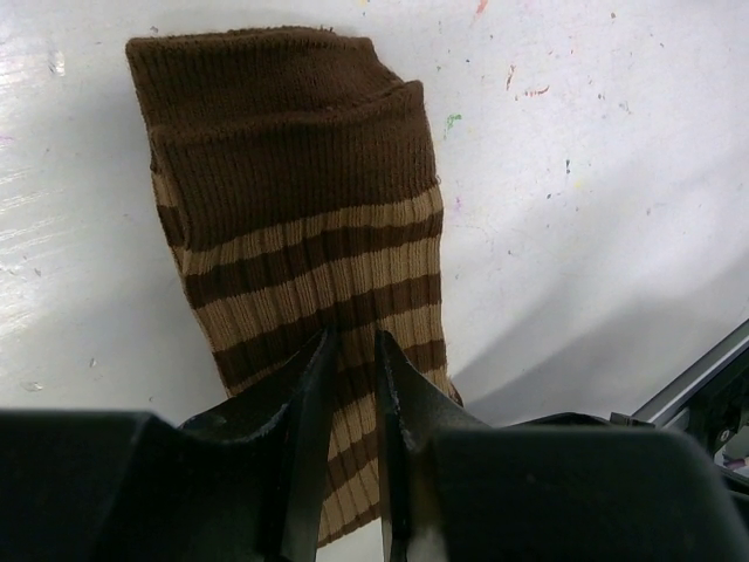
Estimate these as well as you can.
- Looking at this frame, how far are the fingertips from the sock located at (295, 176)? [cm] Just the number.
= 5.6
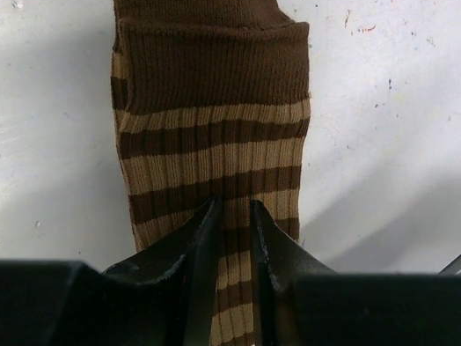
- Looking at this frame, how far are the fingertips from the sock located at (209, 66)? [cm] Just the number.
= 6.0
